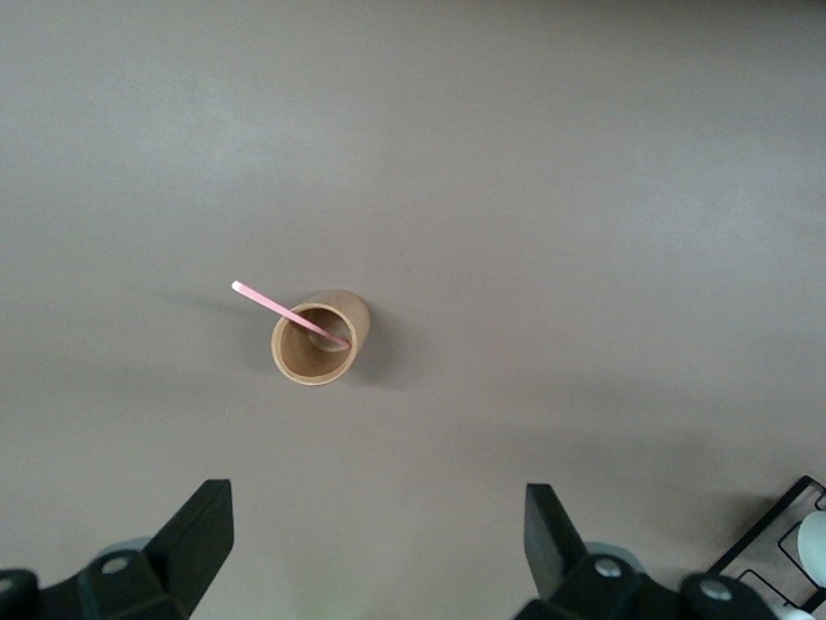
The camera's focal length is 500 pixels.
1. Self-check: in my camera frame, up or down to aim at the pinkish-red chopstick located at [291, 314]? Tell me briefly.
Shift up, then it points at the pinkish-red chopstick located at [291, 314].
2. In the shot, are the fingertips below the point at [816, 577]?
No.
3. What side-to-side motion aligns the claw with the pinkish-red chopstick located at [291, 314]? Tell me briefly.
Close to 101 millimetres to the left.
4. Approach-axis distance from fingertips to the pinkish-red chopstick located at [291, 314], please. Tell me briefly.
298 millimetres along the approach axis.
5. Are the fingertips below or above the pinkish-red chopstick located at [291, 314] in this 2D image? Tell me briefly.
The fingertips appear below the pinkish-red chopstick located at [291, 314] in the 2D image.
